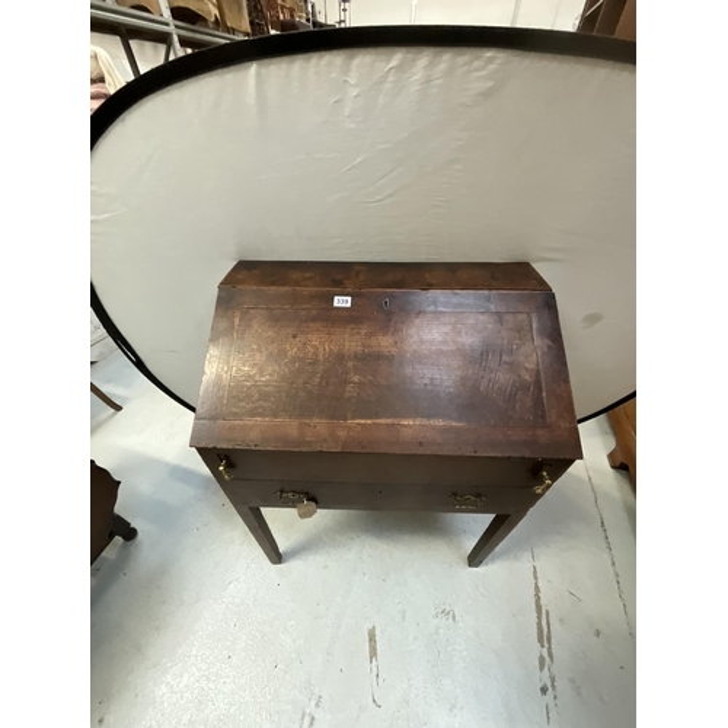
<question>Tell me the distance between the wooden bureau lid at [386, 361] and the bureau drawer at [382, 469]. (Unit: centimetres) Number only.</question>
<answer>24.3</answer>
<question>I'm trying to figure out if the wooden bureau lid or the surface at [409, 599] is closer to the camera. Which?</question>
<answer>wooden bureau lid</answer>
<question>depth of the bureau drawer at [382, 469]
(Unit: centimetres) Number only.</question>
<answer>92.0</answer>
